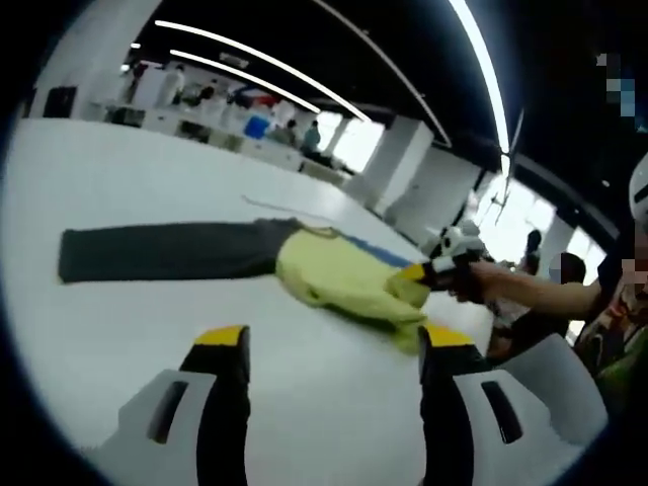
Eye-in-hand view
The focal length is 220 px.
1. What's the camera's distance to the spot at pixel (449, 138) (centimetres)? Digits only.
397.1
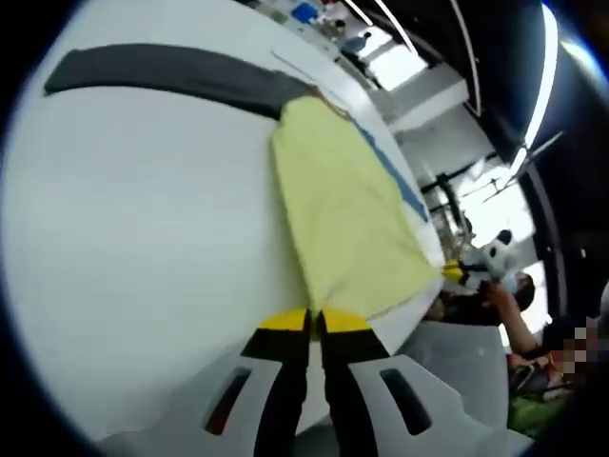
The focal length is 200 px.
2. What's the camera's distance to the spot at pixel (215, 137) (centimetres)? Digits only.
14.6
